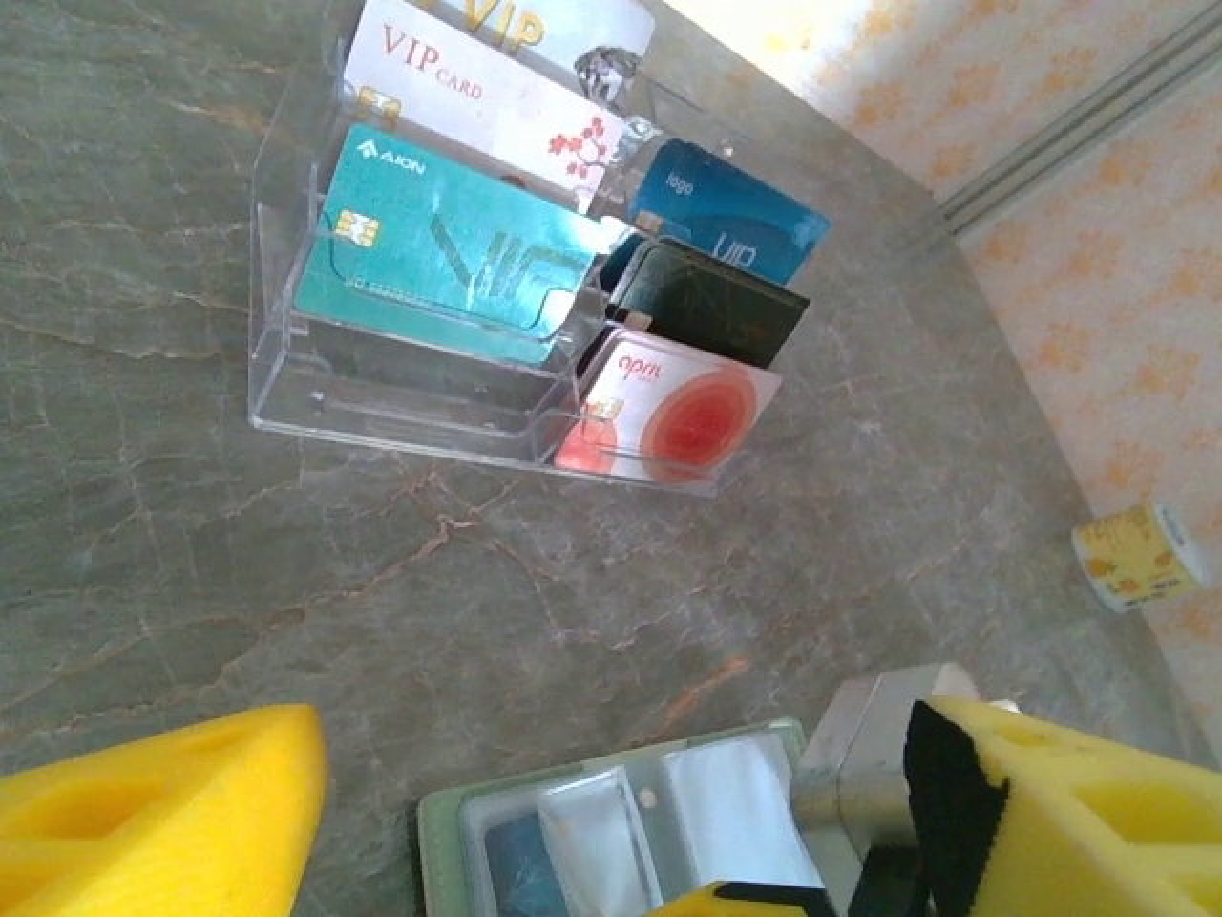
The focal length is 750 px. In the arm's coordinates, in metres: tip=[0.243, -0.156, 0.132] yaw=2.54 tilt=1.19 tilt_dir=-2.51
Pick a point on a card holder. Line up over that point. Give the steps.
Card holder: at (449, 841)
Spot straight below the gripper: (276, 851)
Offset right in the picture ≈ 0.044 m
Offset up in the picture ≈ 0.006 m
Picture right, in the arm's axes = (cos(yaw), sin(yaw)) = (cos(2.54), sin(2.54)) = (-0.824, 0.566)
Picture up, in the arm's axes = (-sin(yaw), cos(yaw)) = (-0.566, -0.824)
Move = offset right × picture right + offset up × picture up = 0.044 × (-0.824, 0.566) + 0.006 × (-0.566, -0.824) = (-0.040, 0.020) m
Goal = tip + move = (0.243, -0.156) + (-0.040, 0.020) = (0.203, -0.136) m
Distance to move = √((-0.040)² + 0.020²) = 0.045 m
Lined up before the move (within 0.02 m)? 0.045 ≥ 0.02, so no
